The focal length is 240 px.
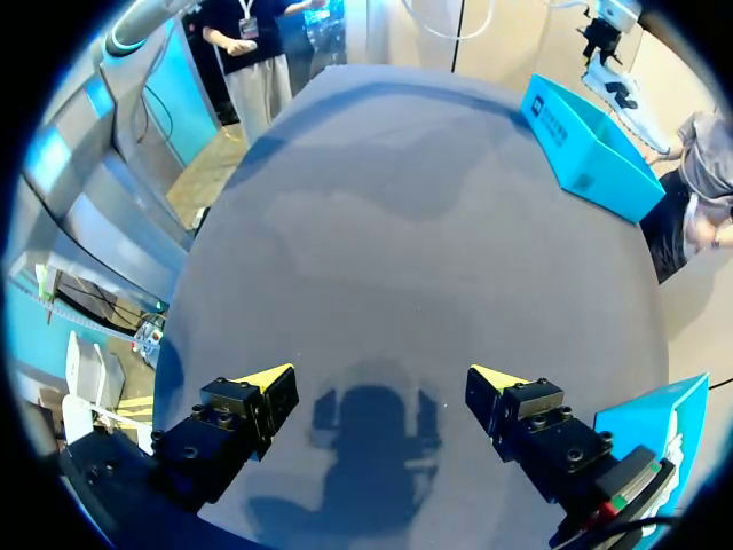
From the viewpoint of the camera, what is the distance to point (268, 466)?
0.19m

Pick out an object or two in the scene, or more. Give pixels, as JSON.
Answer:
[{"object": "held shoe", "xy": [614, 76]}]

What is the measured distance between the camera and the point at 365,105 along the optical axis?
0.45 m

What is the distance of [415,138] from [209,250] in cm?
40.6

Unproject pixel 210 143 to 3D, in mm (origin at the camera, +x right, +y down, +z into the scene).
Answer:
(-1756, -1407, 1678)

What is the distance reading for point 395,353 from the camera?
0.25 m

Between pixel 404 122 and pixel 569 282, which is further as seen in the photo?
pixel 404 122

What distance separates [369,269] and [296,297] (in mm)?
93

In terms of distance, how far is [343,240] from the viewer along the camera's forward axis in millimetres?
301

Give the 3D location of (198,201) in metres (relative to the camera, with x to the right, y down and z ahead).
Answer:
(-1.389, -0.611, 1.352)

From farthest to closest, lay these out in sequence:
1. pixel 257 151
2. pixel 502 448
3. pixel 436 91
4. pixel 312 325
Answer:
pixel 436 91, pixel 257 151, pixel 312 325, pixel 502 448

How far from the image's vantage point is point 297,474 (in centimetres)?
18.9

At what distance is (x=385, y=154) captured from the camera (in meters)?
0.37

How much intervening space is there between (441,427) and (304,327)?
0.19 metres

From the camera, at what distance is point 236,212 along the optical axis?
0.32 metres

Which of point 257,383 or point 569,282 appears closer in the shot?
point 257,383

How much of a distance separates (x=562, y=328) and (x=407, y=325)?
0.22 metres

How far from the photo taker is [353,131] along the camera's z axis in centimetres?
40.1
